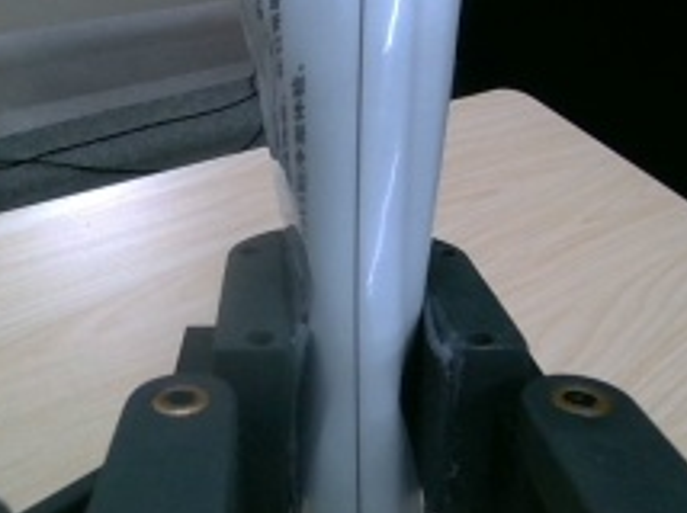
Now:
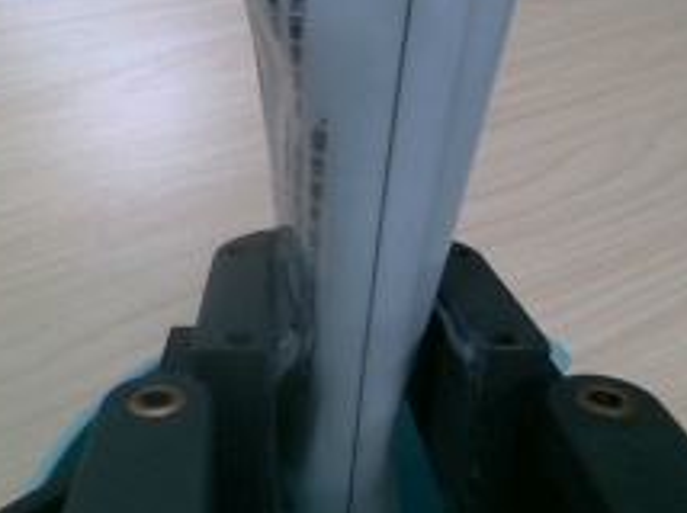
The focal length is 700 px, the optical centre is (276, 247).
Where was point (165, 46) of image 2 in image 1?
[131, 278]
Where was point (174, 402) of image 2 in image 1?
on the gripper
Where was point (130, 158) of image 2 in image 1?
[106, 399]
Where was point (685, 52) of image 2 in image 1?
[566, 248]
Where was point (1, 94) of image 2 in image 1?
out of view
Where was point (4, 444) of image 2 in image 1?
out of view
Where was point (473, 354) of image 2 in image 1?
on the gripper
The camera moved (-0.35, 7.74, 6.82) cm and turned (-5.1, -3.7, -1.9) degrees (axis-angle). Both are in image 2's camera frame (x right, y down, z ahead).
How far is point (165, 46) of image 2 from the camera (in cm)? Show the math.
Same point in image 1: (131, 278)
Lens distortion: small
Without the rotation = (131, 278) rotated by (5.1, 3.7, 1.9) degrees = (178, 212)
Shift in y = 212 - 46 = 166 px
Pixels from centre = 212 - 247 = -35 px
Depth = (focal length · move down - pixels from centre · move ahead) / shift = (700 · 7.74 - (-35) · 6.82) / 166 = (5418 - (-238.7)) / 166 = 5656.7 / 166 = 34.1 cm
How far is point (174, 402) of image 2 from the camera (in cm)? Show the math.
Same point in image 1: it moves with the camera, so can't triangulate
Estimated depth ≈ 7.2 cm
